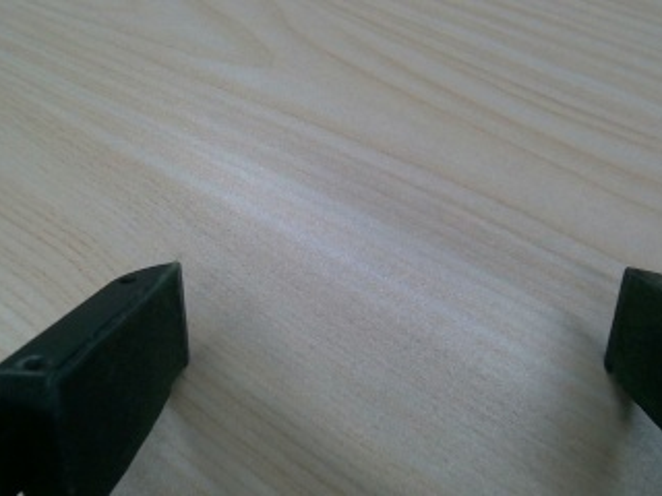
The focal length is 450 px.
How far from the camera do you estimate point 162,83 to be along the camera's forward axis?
139mm

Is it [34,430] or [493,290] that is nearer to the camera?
[34,430]

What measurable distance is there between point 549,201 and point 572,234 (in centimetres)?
1.1

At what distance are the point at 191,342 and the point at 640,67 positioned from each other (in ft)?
0.504

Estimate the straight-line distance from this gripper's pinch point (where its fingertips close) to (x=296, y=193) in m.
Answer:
0.032

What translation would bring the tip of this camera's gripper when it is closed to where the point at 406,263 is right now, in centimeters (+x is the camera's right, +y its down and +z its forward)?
(0.4, -0.3, -0.4)

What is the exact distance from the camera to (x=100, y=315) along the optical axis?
0.064 meters

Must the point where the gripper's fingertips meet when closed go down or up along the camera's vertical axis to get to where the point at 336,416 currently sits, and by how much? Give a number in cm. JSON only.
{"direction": "down", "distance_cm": 2.8}

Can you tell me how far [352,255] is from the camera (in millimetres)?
110

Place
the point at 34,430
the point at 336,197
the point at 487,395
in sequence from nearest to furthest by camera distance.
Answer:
the point at 34,430 < the point at 487,395 < the point at 336,197

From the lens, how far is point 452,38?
14.5 centimetres

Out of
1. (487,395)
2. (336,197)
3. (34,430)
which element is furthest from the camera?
(336,197)

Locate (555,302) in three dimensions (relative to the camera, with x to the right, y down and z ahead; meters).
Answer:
(0.052, 0.013, 0.102)

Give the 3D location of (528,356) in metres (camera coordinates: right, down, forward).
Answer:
(0.043, 0.024, 0.097)

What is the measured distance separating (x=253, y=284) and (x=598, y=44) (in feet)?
0.438

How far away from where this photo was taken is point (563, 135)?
0.409ft

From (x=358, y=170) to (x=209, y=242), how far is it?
4.3cm

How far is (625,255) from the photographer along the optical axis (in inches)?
4.20

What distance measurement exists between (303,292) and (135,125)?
0.238 ft

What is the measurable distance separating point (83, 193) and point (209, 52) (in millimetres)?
60

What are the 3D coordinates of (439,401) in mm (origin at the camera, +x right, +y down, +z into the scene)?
(23, 32, 93)

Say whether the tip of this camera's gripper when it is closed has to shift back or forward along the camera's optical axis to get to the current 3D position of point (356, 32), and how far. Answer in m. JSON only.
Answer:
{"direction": "forward", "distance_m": 0.036}

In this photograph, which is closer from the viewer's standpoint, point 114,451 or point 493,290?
point 114,451

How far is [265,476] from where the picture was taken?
0.088m

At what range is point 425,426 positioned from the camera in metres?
0.091

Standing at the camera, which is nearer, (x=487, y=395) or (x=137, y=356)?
(x=137, y=356)

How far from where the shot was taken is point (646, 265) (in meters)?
0.105
